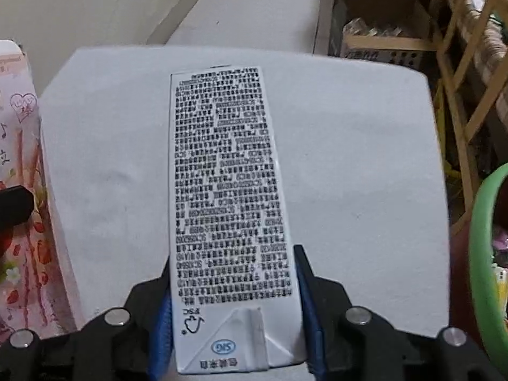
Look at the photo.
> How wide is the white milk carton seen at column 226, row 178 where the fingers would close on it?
36mm
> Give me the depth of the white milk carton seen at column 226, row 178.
107mm
